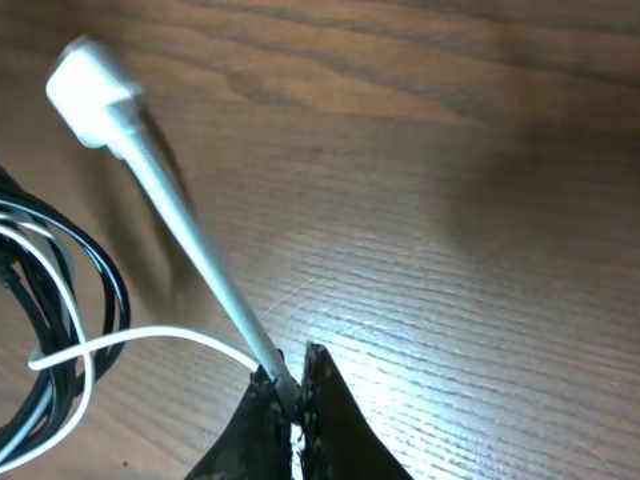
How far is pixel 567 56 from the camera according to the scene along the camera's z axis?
0.148m

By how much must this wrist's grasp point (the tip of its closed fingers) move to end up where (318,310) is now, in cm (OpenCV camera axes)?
(0.6, -0.5, 8.7)

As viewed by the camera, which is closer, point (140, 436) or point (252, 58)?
point (252, 58)

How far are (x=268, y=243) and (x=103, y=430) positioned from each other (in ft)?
0.480

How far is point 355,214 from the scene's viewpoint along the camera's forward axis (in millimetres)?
174

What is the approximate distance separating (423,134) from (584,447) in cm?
12.1

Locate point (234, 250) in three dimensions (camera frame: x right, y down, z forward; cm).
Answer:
(-3.9, 0.5, 19.4)

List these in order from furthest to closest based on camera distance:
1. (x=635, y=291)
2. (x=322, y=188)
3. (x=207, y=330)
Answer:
(x=207, y=330)
(x=322, y=188)
(x=635, y=291)

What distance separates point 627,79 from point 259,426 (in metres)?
0.153

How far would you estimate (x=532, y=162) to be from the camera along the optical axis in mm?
153

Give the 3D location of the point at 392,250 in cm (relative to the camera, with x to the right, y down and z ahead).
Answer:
(2.8, 0.4, 17.0)

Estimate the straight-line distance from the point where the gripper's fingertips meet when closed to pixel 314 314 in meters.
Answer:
0.088

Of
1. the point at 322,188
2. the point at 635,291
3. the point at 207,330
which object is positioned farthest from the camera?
the point at 207,330

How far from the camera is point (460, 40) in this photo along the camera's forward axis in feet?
0.520

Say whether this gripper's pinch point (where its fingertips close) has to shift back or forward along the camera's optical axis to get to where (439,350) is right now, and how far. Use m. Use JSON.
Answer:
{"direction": "forward", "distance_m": 0.072}

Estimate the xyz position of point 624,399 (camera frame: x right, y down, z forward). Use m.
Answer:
(0.099, 0.052, 0.148)

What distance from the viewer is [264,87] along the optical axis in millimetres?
185

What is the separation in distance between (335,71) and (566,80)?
0.265 feet

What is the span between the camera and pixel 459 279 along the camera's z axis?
163mm

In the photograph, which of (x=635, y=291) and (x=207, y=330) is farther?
(x=207, y=330)

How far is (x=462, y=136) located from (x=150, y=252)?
15.1 cm

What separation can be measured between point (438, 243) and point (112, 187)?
0.532 ft

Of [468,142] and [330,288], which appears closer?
[468,142]

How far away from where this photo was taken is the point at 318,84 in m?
0.177

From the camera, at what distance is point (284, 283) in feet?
0.611

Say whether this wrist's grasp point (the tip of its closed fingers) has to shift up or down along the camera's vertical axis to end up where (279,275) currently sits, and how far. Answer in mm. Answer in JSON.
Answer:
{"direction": "up", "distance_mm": 19}

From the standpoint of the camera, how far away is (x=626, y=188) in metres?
0.145
